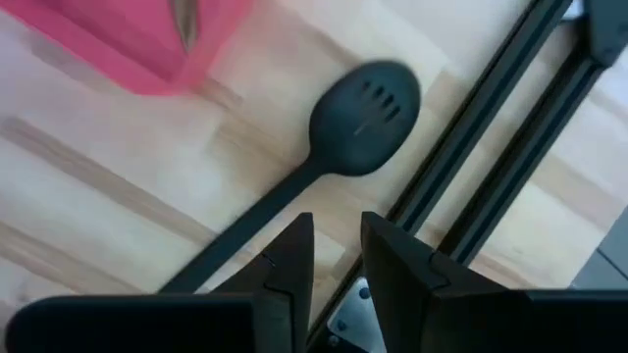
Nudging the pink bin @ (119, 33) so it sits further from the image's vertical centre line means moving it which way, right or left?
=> Left.
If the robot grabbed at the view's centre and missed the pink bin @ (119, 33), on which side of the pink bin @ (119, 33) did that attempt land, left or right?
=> Right.
